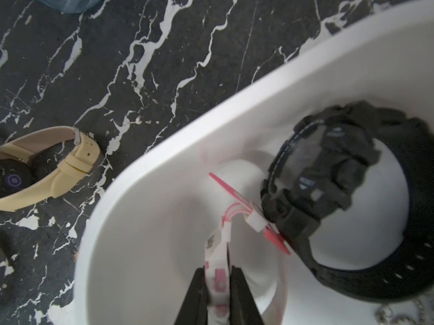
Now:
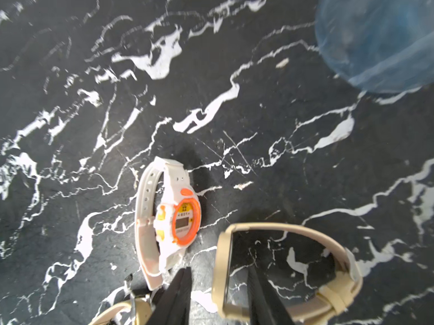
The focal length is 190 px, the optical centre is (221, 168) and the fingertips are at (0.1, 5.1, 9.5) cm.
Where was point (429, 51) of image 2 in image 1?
out of view
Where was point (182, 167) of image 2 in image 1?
out of view
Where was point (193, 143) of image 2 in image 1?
out of view
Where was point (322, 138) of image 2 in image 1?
[66, 62]
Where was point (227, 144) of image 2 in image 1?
[11, 97]
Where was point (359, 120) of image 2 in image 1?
[84, 37]
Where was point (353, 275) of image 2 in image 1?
[76, 141]
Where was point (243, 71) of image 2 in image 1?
[6, 38]
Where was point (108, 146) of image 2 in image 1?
out of view
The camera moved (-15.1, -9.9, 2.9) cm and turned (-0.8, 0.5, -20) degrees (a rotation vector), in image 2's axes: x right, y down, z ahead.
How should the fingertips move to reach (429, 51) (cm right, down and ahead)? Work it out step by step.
In image 1: out of view, so can't triangulate
Depth by eye ≈ 9.3 cm
Right of the camera ≈ 10.2 cm
Down from the camera ≈ -5.4 cm
From the fingertips = (right, down, depth) - fingertips = (10.2, -5.4, 9.3) - (0.1, 5.1, 9.5) = (10.1, -10.5, -0.2) cm
Would closing now pinch that exact spot? no
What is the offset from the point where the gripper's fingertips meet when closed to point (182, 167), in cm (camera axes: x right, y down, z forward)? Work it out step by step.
In image 1: out of view, so can't triangulate
Depth by eye ≈ 12.0 cm
Right of the camera = (x - centre x) × depth / focal length = (182 - 221) × 12.0 / 190 = -2.5 cm
Down from the camera = (y - centre y) × depth / focal length = (167 - 168) × 12.0 / 190 = -0.1 cm
From the fingertips = (right, down, depth) - fingertips = (-2.5, -0.1, 12.0) - (0.1, 5.1, 9.5) = (-2.6, -5.2, 2.5) cm
Would closing now pinch that exact spot? no
